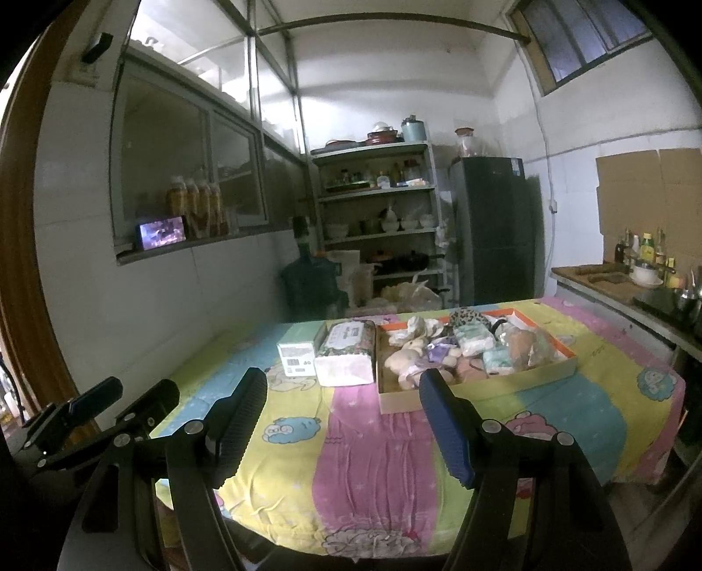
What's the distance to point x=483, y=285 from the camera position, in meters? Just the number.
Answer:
1.95
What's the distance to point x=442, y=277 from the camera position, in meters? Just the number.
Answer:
2.17
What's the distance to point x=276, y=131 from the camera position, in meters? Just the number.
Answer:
1.78
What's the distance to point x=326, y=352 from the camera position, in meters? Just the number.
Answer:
0.40
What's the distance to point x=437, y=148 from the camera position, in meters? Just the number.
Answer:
2.15
